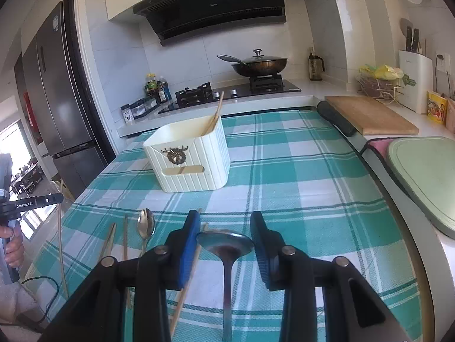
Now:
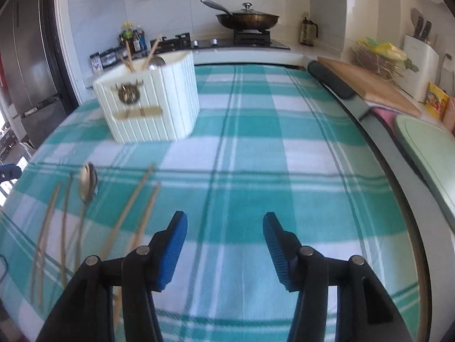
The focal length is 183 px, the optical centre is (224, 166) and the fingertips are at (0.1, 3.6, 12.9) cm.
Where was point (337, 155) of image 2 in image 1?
[340, 189]
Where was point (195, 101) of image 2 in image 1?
[226, 156]
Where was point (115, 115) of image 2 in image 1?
[165, 171]
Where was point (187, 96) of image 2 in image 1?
[221, 155]
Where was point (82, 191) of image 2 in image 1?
[141, 231]
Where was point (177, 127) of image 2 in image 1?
[216, 180]
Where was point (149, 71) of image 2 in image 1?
[191, 139]
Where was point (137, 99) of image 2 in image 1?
[183, 160]
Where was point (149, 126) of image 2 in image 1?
[193, 180]
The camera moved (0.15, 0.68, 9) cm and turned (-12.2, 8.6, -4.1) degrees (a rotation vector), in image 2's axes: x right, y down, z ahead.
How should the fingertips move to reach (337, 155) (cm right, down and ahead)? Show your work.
Same point in image 1: (340, 189)
Lens distortion: too large to triangulate
Depth by eye ≈ 24.7 cm
Right of the camera ≈ 17.8 cm
Down from the camera ≈ -1.7 cm
From the fingertips = (right, down, depth) - fingertips = (17.8, -1.7, 24.7) - (0.1, 3.6, 12.9) = (17.7, -5.3, 11.8) cm
Is that point where the fingertips would close? no
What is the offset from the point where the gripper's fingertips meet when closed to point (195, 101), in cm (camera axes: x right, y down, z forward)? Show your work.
Same point in image 1: (226, 156)
Lens distortion: too large to triangulate
Depth by eye ≈ 31.7 cm
Right of the camera ≈ -5.3 cm
Down from the camera ≈ -12.0 cm
From the fingertips = (right, down, depth) - fingertips = (-5.3, -12.0, 31.7) - (0.1, 3.6, 12.9) = (-5.4, -15.6, 18.8) cm
Is that point where the fingertips would close? no
